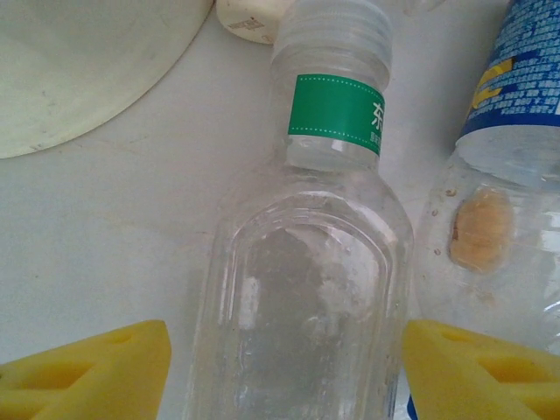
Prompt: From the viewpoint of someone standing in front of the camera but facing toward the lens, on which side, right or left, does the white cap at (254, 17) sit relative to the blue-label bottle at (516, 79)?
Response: Right

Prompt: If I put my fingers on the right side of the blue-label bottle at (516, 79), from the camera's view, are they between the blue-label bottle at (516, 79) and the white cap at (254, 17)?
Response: No

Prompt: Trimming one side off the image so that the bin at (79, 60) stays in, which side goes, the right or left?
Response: Right

